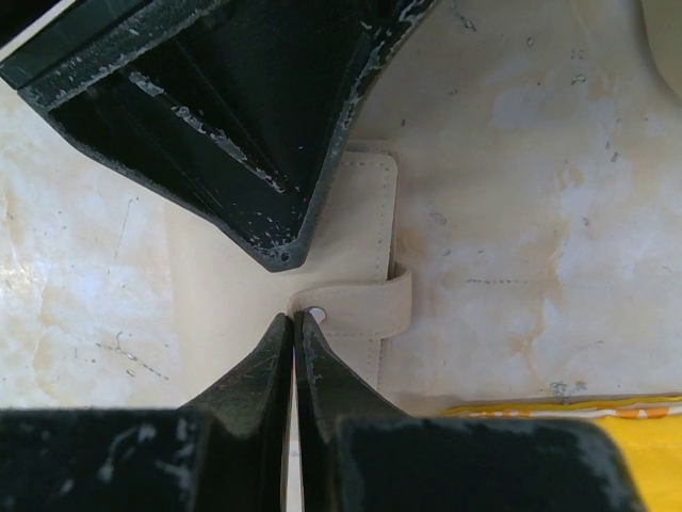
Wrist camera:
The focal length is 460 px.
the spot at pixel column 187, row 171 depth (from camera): 109 mm
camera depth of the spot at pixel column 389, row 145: 153 mm
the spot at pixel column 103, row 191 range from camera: 159 mm
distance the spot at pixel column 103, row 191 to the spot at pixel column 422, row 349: 132 mm
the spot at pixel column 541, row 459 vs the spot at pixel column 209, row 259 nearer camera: the spot at pixel column 541, row 459
